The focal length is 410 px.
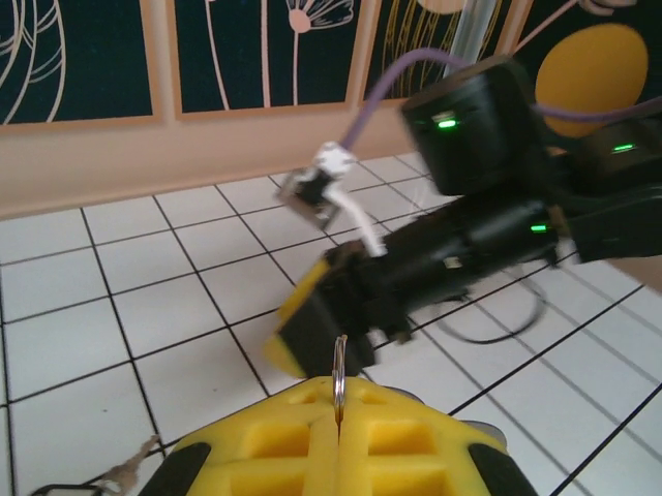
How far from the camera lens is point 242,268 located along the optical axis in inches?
20.88

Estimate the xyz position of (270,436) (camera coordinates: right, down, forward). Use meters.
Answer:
(-0.011, 0.033, 0.073)

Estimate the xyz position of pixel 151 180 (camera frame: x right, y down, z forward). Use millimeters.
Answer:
(-286, -113, 655)

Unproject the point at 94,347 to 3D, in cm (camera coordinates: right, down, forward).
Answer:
(-23.3, 9.7, 40.4)

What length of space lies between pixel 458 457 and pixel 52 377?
1.389 feet

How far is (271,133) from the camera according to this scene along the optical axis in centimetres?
73.0

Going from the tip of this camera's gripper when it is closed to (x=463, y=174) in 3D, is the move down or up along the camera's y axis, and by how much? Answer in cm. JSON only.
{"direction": "up", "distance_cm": 7.7}

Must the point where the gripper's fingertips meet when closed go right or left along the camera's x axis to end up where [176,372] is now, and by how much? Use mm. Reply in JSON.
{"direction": "left", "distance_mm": 149}

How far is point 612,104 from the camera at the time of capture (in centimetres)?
66.6

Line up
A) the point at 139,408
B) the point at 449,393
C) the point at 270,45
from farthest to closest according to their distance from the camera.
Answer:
the point at 270,45 → the point at 449,393 → the point at 139,408

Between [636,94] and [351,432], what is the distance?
0.79 meters

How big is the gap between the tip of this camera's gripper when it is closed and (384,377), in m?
0.35

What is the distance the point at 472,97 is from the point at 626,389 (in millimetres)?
429

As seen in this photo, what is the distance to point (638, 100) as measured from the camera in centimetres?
63.7

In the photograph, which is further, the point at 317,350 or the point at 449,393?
the point at 449,393

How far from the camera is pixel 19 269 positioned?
1.552 feet

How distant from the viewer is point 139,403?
36.5 centimetres

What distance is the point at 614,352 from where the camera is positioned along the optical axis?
1.640 feet

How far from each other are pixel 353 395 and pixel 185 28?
0.62 m

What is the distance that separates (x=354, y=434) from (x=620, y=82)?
0.80 m

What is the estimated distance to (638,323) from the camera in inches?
21.65

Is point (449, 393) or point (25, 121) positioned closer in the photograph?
point (449, 393)

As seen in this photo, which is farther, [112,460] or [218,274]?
[218,274]

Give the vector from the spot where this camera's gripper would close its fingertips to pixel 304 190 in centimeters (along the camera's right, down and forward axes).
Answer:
(-1.6, -7.1, 16.0)

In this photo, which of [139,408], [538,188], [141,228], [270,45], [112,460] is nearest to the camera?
[538,188]

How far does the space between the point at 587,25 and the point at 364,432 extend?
839 mm

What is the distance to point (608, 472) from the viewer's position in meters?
0.37
